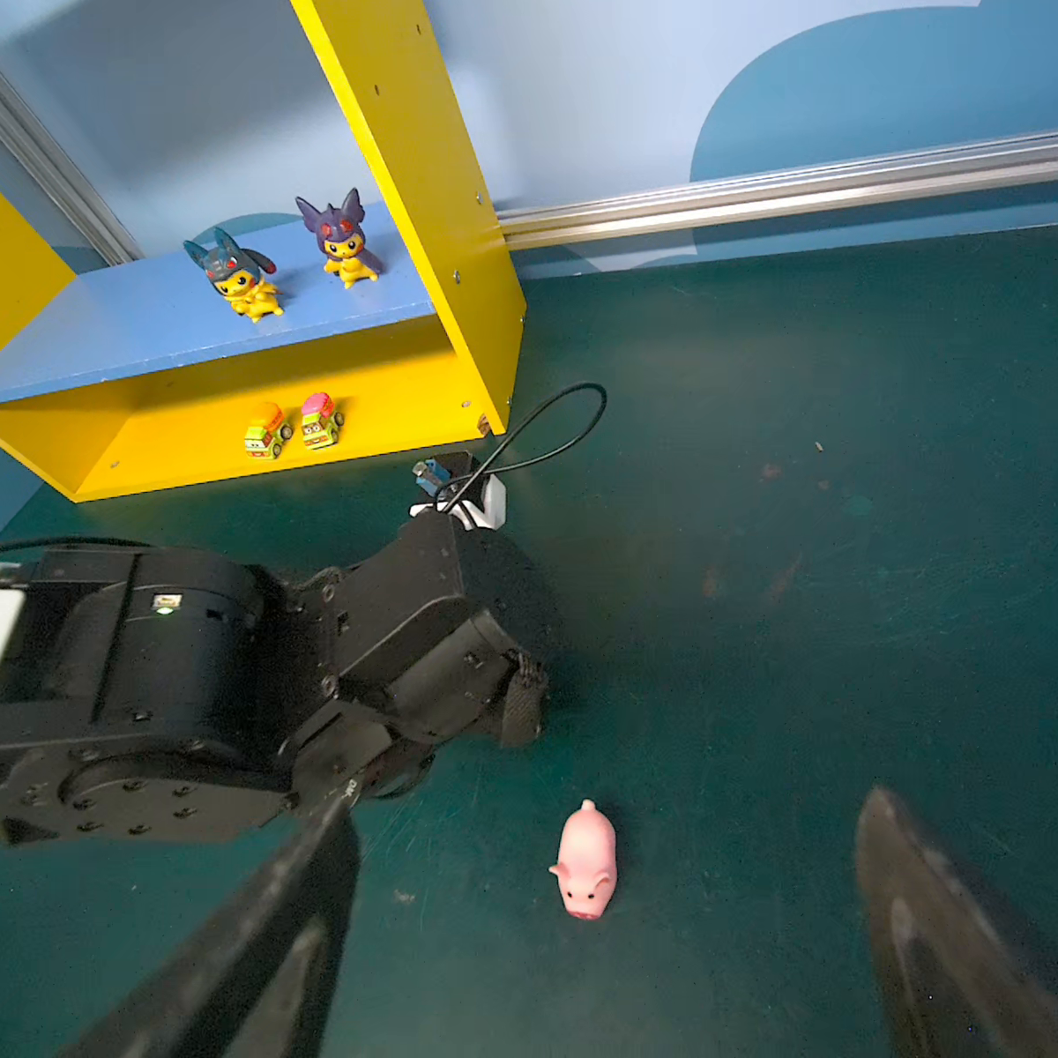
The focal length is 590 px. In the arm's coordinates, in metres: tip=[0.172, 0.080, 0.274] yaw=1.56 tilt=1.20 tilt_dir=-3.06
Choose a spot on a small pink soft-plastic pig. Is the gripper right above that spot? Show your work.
Small pink soft-plastic pig: pixel (584, 868)
Going straight down, the gripper lands at: (718, 988)
Error right in the picture ≈ -0.061 m
Error up in the picture ≈ 0.045 m
Picture right, in the arm's axes = (cos(yaw), sin(yaw)) = (cos(1.56), sin(1.56)) = (0.011, 1.000)
Picture up, in the arm's axes = (-sin(yaw), cos(yaw)) = (-1.000, 0.011)
Move = error right × picture right + error up × picture up = -0.061 × (0.011, 1.000) + 0.045 × (-1.000, 0.011) = (-0.046, -0.061) m
New position = tip + move = (0.172, 0.080) + (-0.046, -0.061) = (0.126, 0.019) m
Length of the move = √((-0.046)² + (-0.061)²) = 0.076 m
Lined up (within 0.02 m)? 0.076 ≥ 0.02, so no
